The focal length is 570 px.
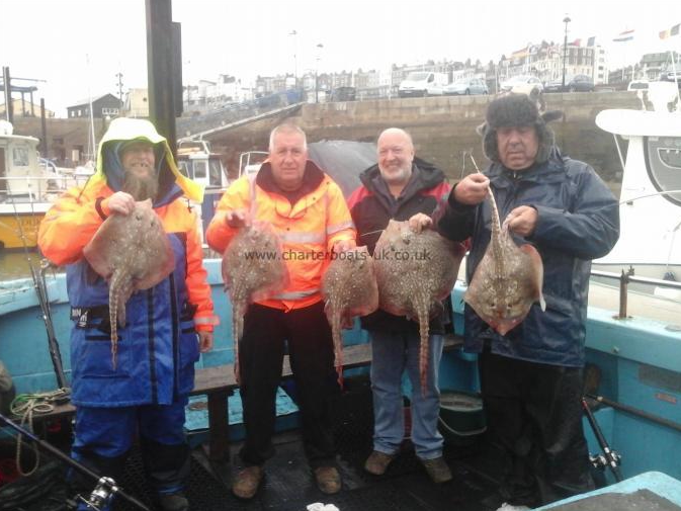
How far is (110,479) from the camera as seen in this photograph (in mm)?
2898

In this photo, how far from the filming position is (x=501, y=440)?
340 cm

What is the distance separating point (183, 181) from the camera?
3442 millimetres

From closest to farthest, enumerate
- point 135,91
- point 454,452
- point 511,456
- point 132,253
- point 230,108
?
point 132,253
point 511,456
point 454,452
point 230,108
point 135,91

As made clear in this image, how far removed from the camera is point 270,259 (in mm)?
3150

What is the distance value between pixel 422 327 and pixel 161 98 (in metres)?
2.56

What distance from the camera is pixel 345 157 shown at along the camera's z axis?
895 centimetres

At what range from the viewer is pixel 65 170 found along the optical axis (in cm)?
2761

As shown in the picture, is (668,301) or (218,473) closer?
(218,473)

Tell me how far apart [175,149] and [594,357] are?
3317mm

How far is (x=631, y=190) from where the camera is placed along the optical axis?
27.9ft

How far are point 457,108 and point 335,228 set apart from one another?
35431mm

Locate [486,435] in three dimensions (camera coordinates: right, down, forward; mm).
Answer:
(1104, 1364, 4354)

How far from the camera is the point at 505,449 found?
3.42 meters

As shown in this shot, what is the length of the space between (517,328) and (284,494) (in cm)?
186

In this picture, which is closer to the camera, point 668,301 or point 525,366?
point 525,366

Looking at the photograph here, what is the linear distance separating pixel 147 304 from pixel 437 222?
1.70 m

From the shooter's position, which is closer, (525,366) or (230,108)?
(525,366)

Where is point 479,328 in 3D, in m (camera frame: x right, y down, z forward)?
(0.80, 0.42, 3.32)

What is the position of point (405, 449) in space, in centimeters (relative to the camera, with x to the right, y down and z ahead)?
(48, 144, 427)

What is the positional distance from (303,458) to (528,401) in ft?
5.76

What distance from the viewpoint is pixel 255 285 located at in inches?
125

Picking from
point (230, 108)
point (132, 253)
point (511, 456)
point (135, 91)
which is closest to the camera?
point (132, 253)
